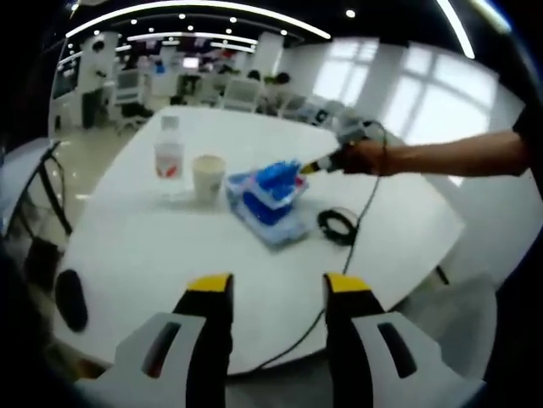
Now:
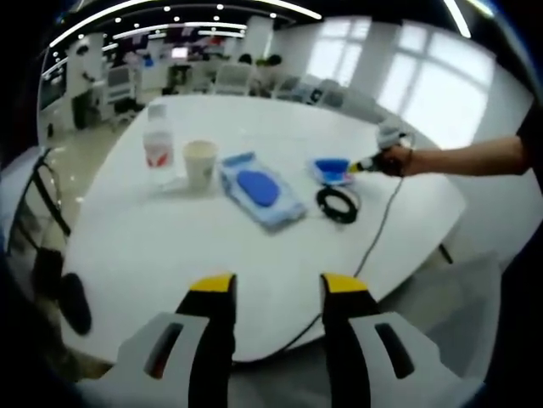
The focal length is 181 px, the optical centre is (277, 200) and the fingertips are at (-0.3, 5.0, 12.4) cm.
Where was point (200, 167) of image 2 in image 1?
[208, 182]
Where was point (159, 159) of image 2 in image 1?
[169, 170]
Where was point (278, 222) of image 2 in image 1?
[281, 241]
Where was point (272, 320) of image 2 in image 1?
[270, 330]
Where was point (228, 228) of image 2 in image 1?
[232, 243]
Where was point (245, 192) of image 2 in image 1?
[250, 209]
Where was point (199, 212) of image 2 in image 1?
[205, 225]
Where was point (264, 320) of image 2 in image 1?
[262, 329]
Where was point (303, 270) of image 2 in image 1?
[301, 286]
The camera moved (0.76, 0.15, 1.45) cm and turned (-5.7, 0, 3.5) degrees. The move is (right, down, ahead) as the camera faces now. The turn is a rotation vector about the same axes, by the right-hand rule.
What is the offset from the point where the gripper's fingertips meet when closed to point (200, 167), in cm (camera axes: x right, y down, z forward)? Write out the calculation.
Match in image 1: (208, 182)
Lens distortion: small
Corrected for the turn = (208, 182) rotated by (5.7, 0, -3.5) degrees = (206, 168)
Shift in x = 206 - 200 = 6 px, too small to triangulate
Depth ≈ 30.1 cm
Right of the camera ≈ -13.9 cm
Down from the camera ≈ -5.8 cm
Offset = (right, down, depth) - fingertips = (-13.9, -5.8, 30.1) - (-0.3, 5.0, 12.4) = (-13.6, -10.8, 17.7) cm
Is that point where the fingertips would close? no
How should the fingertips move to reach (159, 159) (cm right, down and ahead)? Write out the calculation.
Match in image 1: (169, 170)
Lens distortion: too large to triangulate
Depth ≈ 25.7 cm
Right of the camera ≈ -20.2 cm
Down from the camera ≈ -7.0 cm
Offset = (right, down, depth) - fingertips = (-20.2, -7.0, 25.7) - (-0.3, 5.0, 12.4) = (-19.9, -12.0, 13.3) cm
Is that point where the fingertips would close? no
